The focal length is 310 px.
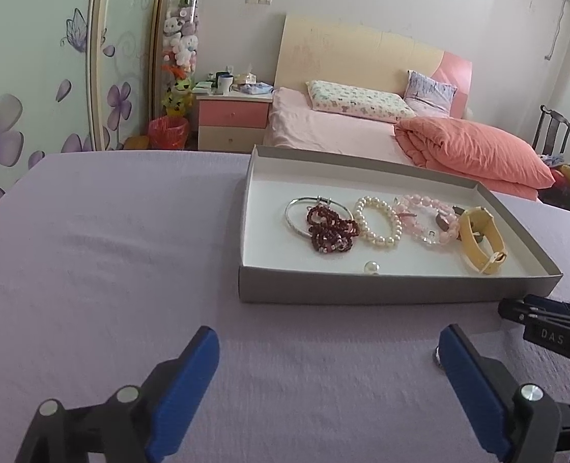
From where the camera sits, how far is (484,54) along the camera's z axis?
6.117 feet

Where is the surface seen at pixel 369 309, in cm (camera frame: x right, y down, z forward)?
(6.3, 5.9, 22.5)

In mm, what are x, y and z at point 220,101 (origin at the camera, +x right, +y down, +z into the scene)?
(-413, -788, 1769)

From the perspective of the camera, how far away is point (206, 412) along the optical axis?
0.151 m

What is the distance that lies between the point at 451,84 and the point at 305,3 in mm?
1241

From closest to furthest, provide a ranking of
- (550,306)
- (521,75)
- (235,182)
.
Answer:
(550,306), (235,182), (521,75)

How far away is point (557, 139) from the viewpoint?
74.27 inches

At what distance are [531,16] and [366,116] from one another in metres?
2.018

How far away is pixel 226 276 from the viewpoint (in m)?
0.238

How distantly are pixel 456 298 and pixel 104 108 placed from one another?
65.90 inches

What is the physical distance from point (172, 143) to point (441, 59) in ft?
6.481

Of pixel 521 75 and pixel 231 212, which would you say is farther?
pixel 521 75

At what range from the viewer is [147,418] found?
0.210 ft

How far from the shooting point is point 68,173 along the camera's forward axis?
34.2 cm

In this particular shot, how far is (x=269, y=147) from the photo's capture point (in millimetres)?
362

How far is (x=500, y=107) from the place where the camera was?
84.29 inches

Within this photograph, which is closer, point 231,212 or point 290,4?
point 231,212
